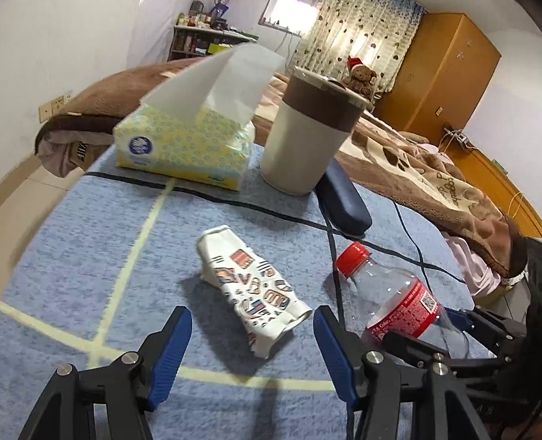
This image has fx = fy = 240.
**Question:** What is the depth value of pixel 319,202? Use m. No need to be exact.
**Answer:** around 0.28 m

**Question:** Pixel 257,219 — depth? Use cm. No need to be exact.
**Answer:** around 22 cm

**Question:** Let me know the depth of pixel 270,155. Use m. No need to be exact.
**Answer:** around 0.26 m

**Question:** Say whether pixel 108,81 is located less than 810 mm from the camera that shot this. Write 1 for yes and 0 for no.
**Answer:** 1

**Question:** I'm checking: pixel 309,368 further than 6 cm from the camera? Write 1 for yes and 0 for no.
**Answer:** 1

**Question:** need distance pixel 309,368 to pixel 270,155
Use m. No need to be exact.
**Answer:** around 0.21 m

